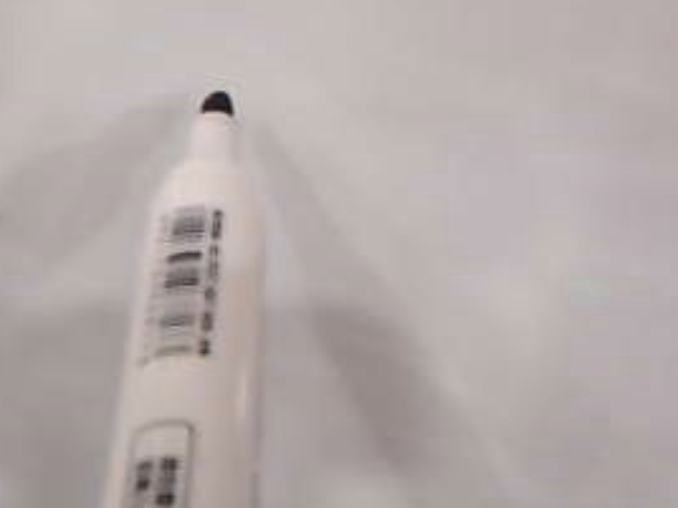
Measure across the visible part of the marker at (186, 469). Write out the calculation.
True size ≈ 1.4 cm
Opposite edges: (113, 462), (257, 476)
Size in the image = √((257 - 113)² + (476 - 462)²) = 145 px
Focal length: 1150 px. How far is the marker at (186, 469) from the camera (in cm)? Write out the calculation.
Depth = focal length · true size / size in the image = 1150 · 1.4 / 145 = 11.1 cm
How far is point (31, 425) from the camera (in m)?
0.198
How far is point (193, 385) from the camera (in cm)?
11.6
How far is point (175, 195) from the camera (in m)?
0.141
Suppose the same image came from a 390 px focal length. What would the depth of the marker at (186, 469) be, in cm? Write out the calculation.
Depth = focal length · true size / size in the image = 390 · 1.4 / 145 = 3.8 cm
